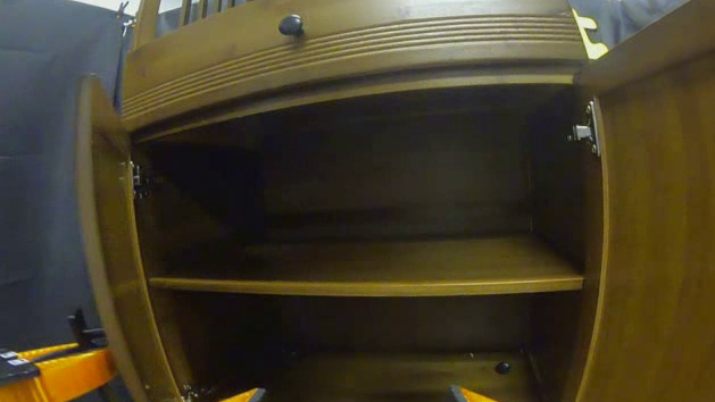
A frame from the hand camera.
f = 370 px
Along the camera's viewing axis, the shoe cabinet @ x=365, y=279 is 0.393 m out.
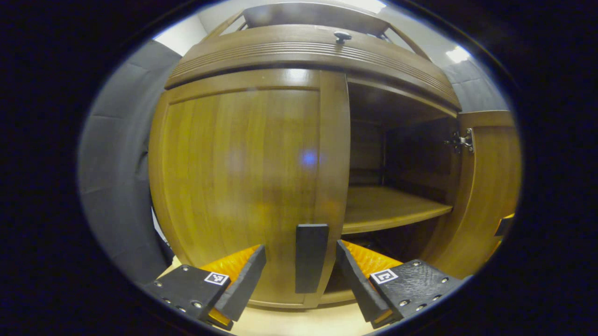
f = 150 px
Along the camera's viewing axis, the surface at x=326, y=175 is 0.136 m out.
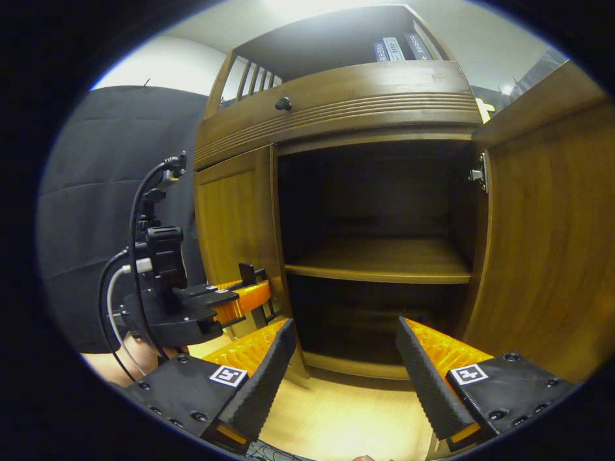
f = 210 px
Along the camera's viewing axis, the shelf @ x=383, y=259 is 0.359 m out.
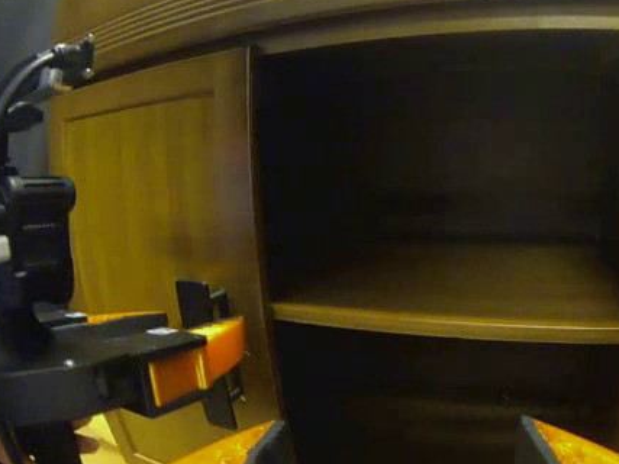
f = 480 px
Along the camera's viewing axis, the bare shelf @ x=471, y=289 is 0.370 m out.
